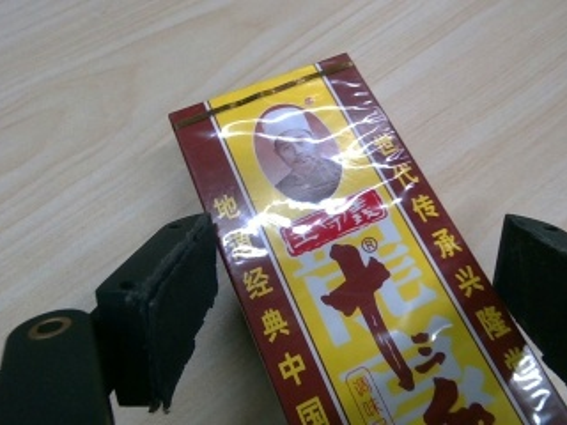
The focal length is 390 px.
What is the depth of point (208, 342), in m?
0.11
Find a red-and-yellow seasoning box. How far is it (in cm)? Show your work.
Location: (392, 344)
Opposite edges: (255, 339), (450, 220)
Apparent span = √((450 - 255)² + (339 - 220)²) = 228 px
Real span ≈ 5.8 cm
Depth = focal length · real span / apparent span = 390 · 5.8 / 228 = 9.9 cm
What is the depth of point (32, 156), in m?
0.13
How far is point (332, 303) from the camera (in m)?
0.09
